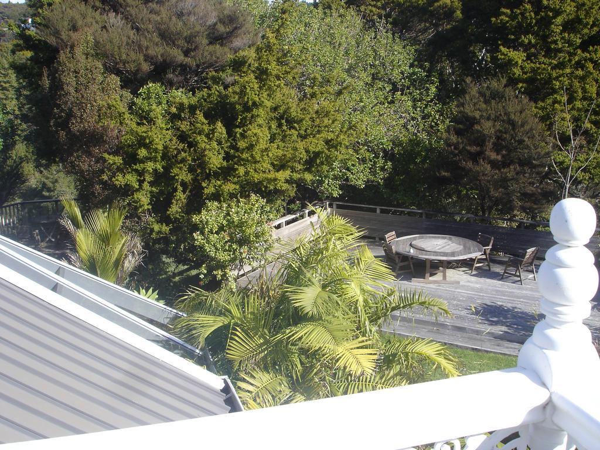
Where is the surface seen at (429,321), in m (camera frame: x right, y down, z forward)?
(2.20, 1.64, 8.59)

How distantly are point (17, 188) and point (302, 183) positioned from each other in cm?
1240

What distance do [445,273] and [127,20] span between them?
11769mm

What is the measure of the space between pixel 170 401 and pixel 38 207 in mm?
13541

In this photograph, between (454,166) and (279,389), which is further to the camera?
(454,166)

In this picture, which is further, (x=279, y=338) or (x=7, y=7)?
(x=7, y=7)

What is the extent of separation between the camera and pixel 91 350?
2.53 metres

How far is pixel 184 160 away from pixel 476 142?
25.0 ft

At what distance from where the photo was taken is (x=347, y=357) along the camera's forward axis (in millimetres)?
4176

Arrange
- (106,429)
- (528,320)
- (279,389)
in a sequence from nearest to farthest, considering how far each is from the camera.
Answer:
1. (106,429)
2. (279,389)
3. (528,320)

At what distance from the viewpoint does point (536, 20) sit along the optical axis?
1541 centimetres

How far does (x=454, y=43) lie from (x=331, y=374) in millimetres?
16697

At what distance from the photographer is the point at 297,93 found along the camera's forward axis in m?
14.5

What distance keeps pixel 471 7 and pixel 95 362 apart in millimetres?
19199

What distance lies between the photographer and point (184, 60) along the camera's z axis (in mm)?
14805

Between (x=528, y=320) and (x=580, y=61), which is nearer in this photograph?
(x=528, y=320)

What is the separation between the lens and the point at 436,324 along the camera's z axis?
27.6 feet

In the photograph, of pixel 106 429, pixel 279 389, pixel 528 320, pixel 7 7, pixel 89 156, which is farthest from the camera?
pixel 7 7

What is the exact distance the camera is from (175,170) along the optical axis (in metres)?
9.85

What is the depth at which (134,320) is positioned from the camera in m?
3.97

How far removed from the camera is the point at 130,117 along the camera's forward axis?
10.3 meters

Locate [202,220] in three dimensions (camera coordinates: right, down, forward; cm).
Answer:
(-173, -9, 895)

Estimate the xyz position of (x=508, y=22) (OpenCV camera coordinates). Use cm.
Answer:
(652, -632, 1578)
